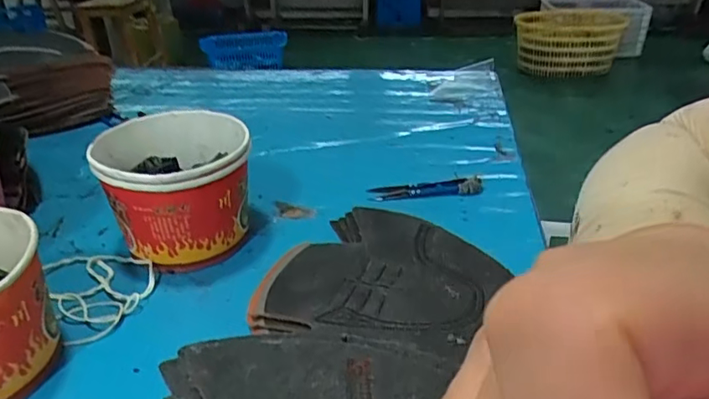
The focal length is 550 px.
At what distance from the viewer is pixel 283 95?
0.774 metres

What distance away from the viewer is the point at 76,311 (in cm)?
38.6

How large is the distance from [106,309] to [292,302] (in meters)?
0.132

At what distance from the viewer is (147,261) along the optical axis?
1.388 ft

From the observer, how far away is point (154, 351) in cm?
35.5

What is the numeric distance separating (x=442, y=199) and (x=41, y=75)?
47.3cm

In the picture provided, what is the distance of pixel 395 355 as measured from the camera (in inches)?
7.92

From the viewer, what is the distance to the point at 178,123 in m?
0.472

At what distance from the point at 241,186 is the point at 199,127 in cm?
8.9

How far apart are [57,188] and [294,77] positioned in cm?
39.7

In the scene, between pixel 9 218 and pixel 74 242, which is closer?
pixel 9 218

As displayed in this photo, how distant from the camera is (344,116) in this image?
0.705 metres

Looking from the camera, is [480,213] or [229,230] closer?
[229,230]

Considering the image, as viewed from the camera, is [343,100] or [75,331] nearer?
[75,331]

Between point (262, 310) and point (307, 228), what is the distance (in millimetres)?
120

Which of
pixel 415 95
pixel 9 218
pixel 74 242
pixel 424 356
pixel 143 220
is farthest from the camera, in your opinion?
pixel 415 95

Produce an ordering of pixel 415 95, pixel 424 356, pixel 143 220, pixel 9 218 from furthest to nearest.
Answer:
pixel 415 95 → pixel 143 220 → pixel 9 218 → pixel 424 356

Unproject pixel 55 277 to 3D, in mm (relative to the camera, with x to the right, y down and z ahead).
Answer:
(-228, 59, 422)

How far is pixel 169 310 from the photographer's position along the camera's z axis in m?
0.390

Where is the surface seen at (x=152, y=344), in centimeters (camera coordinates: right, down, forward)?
(-13.2, 9.5, 36.1)

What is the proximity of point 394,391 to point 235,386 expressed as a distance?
0.182 feet

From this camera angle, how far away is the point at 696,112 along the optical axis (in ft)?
0.977

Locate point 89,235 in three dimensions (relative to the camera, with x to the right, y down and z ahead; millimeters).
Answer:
(-230, 31, 480)
